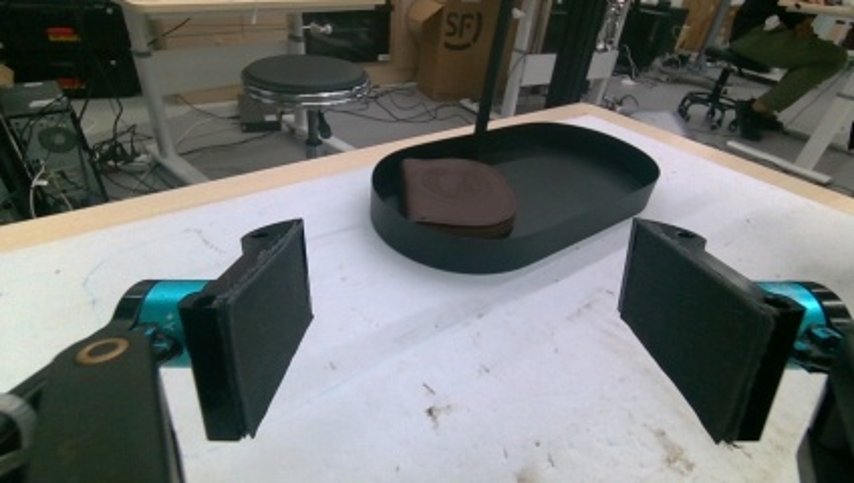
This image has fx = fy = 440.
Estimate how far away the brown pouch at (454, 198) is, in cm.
34.3
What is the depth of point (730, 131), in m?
2.693
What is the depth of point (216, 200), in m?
0.354
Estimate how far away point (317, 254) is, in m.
0.307
